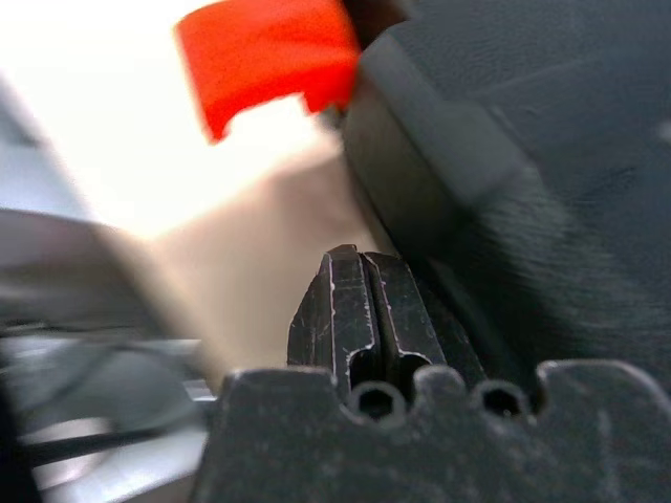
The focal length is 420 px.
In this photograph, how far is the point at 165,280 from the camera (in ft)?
0.386

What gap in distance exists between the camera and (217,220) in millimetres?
123

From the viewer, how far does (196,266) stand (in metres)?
0.118

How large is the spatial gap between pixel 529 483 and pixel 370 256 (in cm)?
5.0

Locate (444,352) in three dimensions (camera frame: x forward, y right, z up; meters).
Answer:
(0.062, 0.017, -0.015)

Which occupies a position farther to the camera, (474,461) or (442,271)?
(442,271)

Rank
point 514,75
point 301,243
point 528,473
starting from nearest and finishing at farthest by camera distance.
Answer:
point 528,473, point 514,75, point 301,243

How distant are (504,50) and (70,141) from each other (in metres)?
0.138

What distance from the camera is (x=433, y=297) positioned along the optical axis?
73 mm

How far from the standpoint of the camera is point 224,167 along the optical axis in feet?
0.428

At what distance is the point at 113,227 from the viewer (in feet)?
0.413

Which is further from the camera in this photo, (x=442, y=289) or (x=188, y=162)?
(x=188, y=162)

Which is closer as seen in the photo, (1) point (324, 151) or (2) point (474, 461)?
(2) point (474, 461)

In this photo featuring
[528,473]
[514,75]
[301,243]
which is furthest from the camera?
[301,243]

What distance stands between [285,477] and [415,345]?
2.7cm

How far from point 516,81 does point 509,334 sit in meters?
0.045

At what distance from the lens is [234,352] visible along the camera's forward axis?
0.106 metres

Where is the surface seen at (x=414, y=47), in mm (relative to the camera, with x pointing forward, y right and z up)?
(79, 16, 39)

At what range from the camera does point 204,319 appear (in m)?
0.112

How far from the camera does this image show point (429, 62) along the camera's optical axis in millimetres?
78

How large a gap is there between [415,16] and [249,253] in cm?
7.2

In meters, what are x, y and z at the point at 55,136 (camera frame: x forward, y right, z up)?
(0.142, -0.095, 0.039)

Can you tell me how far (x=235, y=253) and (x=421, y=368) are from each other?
0.241 feet
